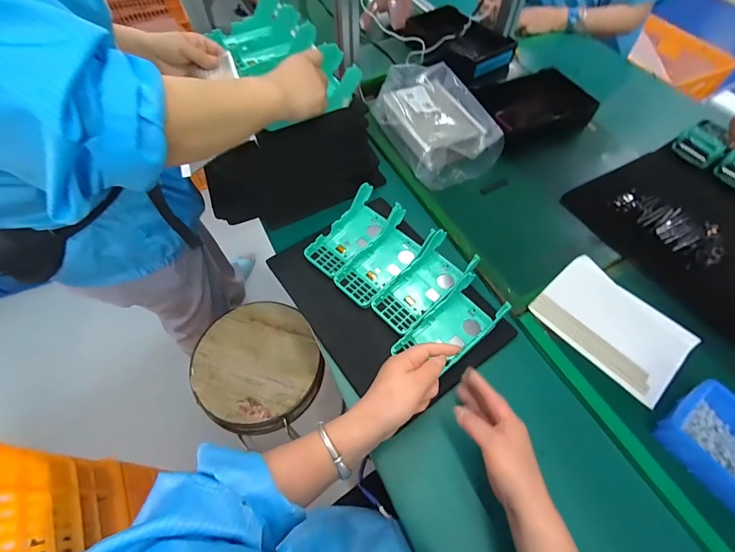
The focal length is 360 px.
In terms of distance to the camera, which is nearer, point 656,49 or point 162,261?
point 162,261

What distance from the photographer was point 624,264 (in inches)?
23.50

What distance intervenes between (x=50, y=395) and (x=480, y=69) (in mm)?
1920

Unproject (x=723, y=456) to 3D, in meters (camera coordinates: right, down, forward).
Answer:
(0.433, 0.219, 0.434)

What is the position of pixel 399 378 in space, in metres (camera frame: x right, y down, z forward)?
(0.034, 0.108, 0.377)

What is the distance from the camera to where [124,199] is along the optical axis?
0.536 meters

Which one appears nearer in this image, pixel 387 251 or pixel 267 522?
pixel 267 522

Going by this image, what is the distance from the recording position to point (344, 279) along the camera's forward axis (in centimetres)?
58.5

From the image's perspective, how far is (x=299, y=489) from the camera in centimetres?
33.9

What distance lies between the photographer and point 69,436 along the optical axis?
1.420 m

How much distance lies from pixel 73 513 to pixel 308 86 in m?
0.749

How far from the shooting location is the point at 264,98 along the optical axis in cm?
43.6

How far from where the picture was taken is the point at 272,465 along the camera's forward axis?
0.335m

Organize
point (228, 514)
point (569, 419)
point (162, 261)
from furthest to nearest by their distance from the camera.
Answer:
point (162, 261), point (569, 419), point (228, 514)

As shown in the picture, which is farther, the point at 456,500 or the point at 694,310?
the point at 694,310

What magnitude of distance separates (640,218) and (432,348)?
1.649 ft

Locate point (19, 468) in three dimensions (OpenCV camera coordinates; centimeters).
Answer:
(-49.6, 27.4, 51.0)

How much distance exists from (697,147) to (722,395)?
54.1 cm

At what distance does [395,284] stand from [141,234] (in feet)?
1.336

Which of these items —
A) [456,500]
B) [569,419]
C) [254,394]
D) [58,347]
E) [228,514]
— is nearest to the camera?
[228,514]

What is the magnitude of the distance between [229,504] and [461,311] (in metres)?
0.390

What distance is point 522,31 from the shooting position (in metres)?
1.052

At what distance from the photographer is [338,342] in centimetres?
53.3
